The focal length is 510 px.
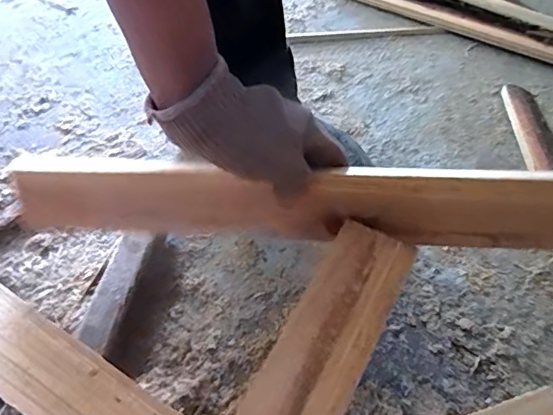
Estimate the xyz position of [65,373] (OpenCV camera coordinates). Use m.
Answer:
(-0.166, 0.131, 0.416)

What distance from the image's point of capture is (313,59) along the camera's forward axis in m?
0.717

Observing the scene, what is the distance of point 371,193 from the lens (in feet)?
1.297

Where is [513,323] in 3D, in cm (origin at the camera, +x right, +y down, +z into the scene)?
(21.9, 10.7, 44.9)

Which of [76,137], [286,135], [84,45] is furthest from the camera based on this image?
[84,45]

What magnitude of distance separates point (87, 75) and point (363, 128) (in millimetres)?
398

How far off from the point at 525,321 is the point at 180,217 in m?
0.326

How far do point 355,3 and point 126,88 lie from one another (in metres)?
0.378

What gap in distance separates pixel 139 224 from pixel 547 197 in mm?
333

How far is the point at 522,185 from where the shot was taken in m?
0.360

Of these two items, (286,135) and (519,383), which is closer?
(286,135)

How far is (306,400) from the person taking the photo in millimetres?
335

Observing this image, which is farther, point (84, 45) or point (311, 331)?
point (84, 45)

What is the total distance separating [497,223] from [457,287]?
0.122 meters

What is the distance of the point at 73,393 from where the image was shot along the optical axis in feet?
1.336

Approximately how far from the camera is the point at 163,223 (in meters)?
0.447

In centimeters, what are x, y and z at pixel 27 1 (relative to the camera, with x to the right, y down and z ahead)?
(-41.3, -34.4, 87.9)

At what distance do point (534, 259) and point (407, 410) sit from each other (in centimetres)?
20.3

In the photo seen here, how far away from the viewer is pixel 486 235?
1.259ft

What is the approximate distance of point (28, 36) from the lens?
0.805 m

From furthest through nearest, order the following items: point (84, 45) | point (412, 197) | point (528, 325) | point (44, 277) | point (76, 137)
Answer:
point (84, 45), point (76, 137), point (44, 277), point (528, 325), point (412, 197)

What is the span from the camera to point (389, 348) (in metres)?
0.446

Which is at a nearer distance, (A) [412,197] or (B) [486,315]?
(A) [412,197]
